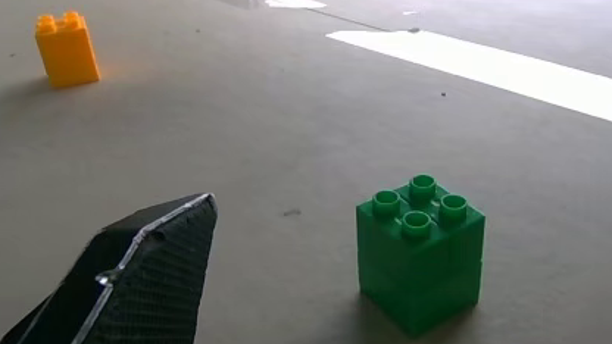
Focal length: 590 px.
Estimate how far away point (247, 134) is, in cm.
32.1
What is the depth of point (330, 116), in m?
0.34
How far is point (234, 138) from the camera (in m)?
0.32
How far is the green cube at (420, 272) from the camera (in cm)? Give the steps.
Physical size ≈ 5.3 cm
Edge pixels: (420, 175), (420, 334)
Size in pixels = 334 − 175 = 159 px
Depth = focal length × physical size ÷ size in pixels = 590 × 5.3 ÷ 159 = 19.7 cm
